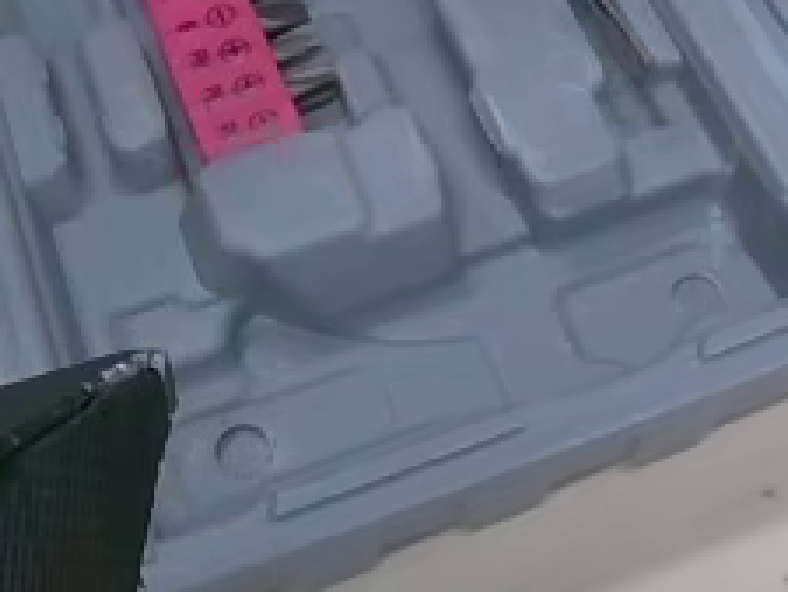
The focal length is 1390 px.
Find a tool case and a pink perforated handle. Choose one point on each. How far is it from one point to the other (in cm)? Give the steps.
Tool case: at (527, 264), depth ≈ 20.5 cm
Pink perforated handle: at (225, 71), depth ≈ 21.6 cm
Offset across the image ≈ 5.6 cm
Depth offset = 21.6 − 20.5 = 1.1 cm
Total distance = √(offset across the image² + depth offset²) = √(5.6² + 1.1²) = 5.7 cm
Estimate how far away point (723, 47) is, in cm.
21.8
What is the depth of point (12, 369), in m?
0.186
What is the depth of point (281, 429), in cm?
19.1
